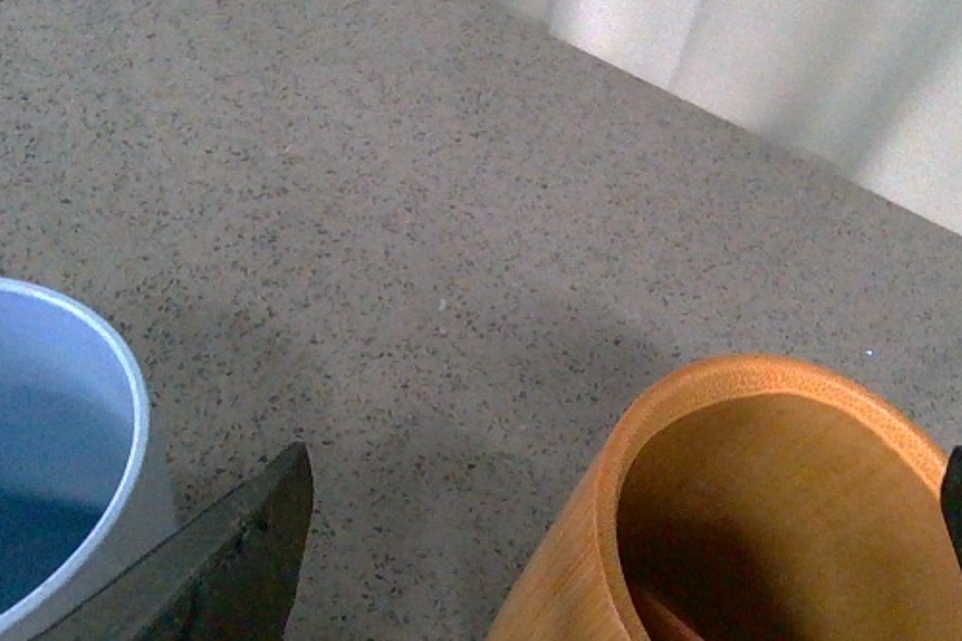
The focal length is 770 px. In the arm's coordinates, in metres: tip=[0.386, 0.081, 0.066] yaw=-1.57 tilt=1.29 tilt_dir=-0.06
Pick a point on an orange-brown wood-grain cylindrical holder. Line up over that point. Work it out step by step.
Orange-brown wood-grain cylindrical holder: at (761, 494)
Where the gripper would land: below the picture
Offset right in the picture ≈ 0.059 m
Offset up in the picture ≈ 0.041 m
Picture right, in the arm's axes = (cos(yaw), sin(yaw)) = (cos(-1.57), sin(-1.57)) = (0.001, -1.000)
Picture up, in the arm's axes = (-sin(yaw), cos(yaw)) = (1.000, 0.001)
Move = offset right × picture right + offset up × picture up = 0.059 × (0.001, -1.000) + 0.041 × (1.000, 0.001) = (0.041, -0.059) m
Target = tip + move = (0.386, 0.081) + (0.041, -0.059) = (0.427, 0.022) m
Length of the move = √(0.041² + (-0.059)²) = 0.072 m
Lined up to begin with (within 0.02 m)? 0.072 ≥ 0.02, so no
